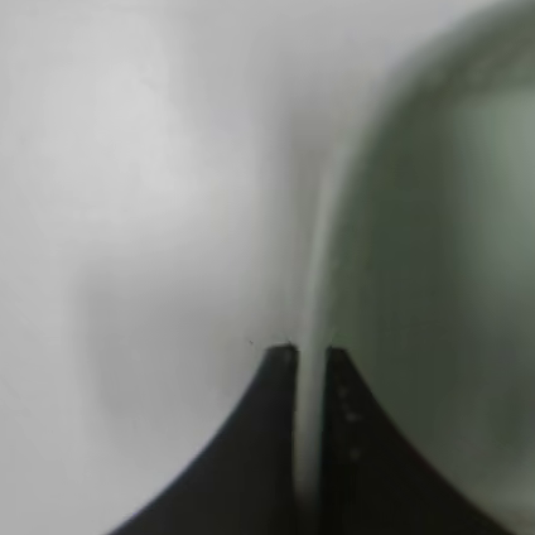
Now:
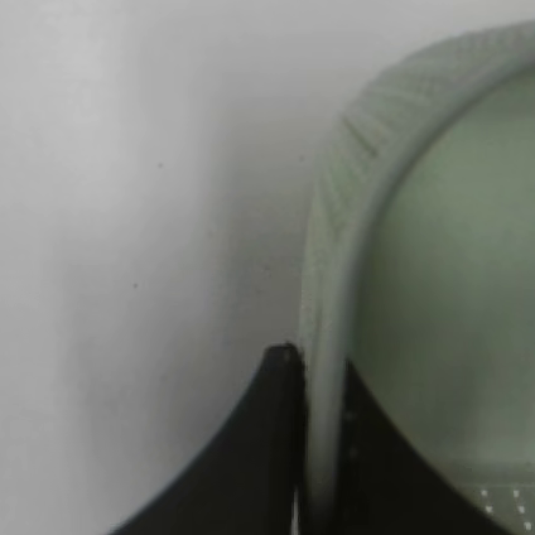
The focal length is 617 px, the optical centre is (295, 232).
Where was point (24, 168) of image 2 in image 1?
out of view
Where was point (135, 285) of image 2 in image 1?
out of view
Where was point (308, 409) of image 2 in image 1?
on the gripper
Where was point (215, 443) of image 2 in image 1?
on the gripper
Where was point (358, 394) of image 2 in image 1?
on the gripper
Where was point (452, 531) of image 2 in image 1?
on the gripper
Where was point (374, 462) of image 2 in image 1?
on the gripper
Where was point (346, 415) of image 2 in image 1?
on the gripper
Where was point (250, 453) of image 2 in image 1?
on the gripper
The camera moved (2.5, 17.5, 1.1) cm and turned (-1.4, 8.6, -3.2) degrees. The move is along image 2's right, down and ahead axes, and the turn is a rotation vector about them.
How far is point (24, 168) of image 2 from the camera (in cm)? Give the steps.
In image 1: out of view, so can't triangulate
Estimated depth ≈ 18.5 cm
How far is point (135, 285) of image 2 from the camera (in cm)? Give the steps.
In image 1: out of view, so can't triangulate
Estimated depth ≈ 19.9 cm
